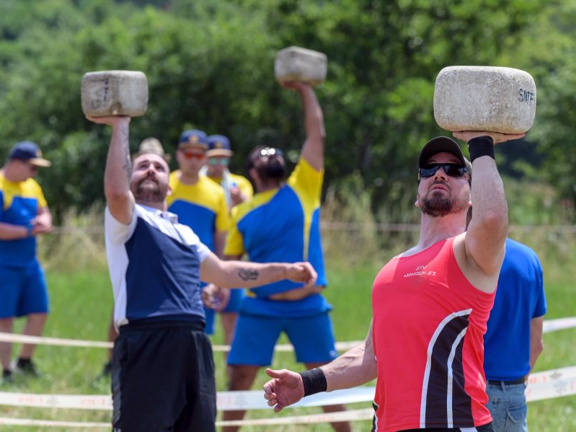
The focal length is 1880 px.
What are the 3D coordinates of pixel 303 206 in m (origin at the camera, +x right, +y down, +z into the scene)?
(0.11, -0.07, 13.53)

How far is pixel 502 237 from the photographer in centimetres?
656

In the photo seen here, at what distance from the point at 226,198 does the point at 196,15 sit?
48.5 m

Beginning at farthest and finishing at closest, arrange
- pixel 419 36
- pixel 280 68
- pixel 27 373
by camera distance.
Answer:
pixel 419 36 → pixel 27 373 → pixel 280 68

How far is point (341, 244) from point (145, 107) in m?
21.9

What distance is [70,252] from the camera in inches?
1255

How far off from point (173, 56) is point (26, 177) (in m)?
26.4

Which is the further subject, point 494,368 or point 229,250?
point 229,250

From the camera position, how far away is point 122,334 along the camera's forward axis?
981cm

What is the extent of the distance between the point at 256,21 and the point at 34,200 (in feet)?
90.2

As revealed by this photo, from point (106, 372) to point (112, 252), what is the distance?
22.8 ft

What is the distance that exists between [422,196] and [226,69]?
123 ft

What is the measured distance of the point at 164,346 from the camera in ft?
31.6

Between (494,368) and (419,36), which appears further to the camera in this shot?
(419,36)

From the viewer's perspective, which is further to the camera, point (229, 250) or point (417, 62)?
point (417, 62)

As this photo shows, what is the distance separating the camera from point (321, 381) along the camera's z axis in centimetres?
766

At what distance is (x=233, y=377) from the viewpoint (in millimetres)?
13146

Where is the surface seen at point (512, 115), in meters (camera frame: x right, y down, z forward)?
(0.78, -0.35, 6.58)

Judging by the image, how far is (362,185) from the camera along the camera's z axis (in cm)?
4051

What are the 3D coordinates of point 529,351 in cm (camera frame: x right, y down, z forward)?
(120, 67, 933)

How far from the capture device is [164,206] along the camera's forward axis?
1052 cm

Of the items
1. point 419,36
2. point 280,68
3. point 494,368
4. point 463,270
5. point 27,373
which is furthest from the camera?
point 419,36

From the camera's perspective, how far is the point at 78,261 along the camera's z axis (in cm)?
3171
